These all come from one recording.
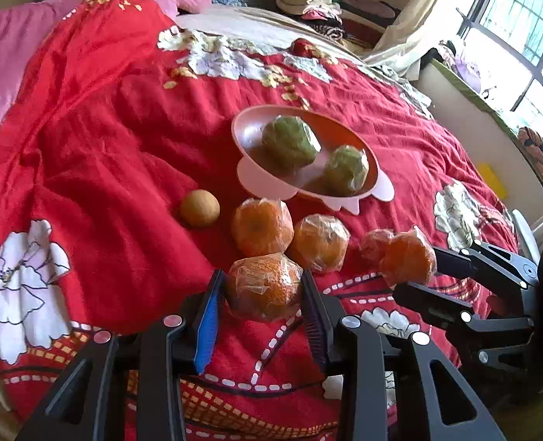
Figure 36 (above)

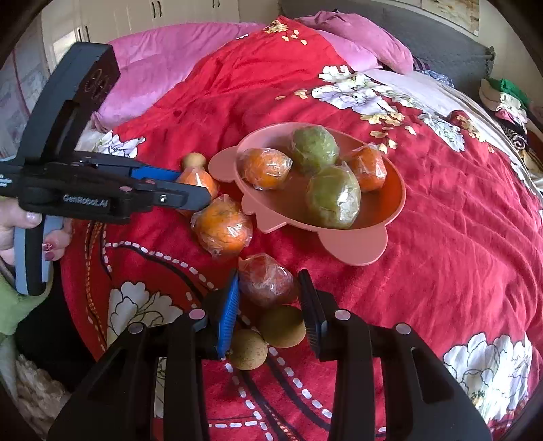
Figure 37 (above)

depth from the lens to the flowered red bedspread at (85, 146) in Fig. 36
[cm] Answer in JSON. {"answer_cm": 16.2}
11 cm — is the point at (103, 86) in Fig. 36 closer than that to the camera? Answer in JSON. {"answer": false}
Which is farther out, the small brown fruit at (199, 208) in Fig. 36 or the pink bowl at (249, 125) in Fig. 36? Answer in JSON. {"answer": "pink bowl"}
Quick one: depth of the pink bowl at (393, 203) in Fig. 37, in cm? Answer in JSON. {"answer_cm": 14.3}
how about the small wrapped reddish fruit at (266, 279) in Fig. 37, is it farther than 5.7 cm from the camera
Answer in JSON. {"answer": true}
